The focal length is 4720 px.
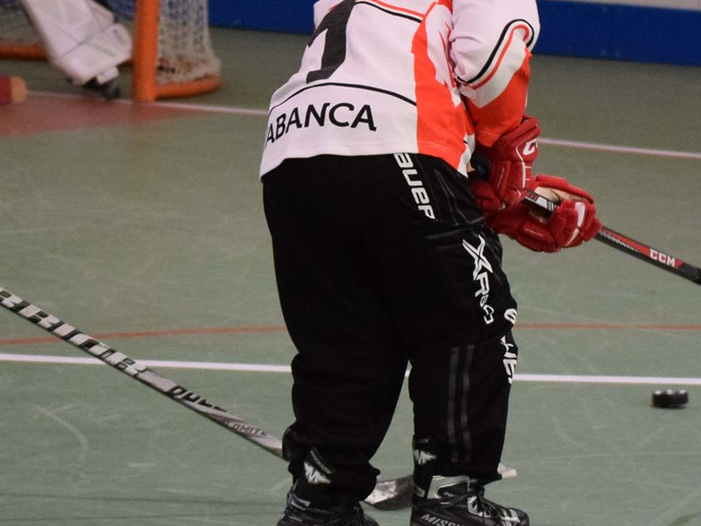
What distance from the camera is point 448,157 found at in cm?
842

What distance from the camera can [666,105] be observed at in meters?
22.9

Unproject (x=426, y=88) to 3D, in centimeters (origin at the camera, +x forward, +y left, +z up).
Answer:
(841, -13, 31)

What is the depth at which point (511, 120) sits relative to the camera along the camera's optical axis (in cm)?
862

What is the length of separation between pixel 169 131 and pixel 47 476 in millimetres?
10115

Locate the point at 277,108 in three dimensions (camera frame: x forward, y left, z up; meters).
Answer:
(8.74, 0.13, 0.29)

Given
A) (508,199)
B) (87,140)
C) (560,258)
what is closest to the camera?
(508,199)

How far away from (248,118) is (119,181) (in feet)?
11.5

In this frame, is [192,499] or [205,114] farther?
[205,114]

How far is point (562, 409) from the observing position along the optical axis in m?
11.3

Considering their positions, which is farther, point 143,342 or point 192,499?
point 143,342

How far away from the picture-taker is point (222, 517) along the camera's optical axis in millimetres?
9443

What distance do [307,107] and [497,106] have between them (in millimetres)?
346

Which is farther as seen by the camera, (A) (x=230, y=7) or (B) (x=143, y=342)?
(A) (x=230, y=7)

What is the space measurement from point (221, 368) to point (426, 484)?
3.32 metres

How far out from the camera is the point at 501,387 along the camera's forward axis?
8454 mm

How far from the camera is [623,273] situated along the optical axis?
580 inches

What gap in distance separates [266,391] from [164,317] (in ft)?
4.95

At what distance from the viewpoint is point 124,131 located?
19.8m

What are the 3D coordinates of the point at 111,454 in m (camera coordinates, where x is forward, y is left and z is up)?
(10.29, 0.52, -0.42)

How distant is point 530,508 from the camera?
31.6 feet

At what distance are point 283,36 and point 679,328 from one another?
47.5 ft

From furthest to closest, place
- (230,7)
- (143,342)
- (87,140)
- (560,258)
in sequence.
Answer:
(230,7)
(87,140)
(560,258)
(143,342)
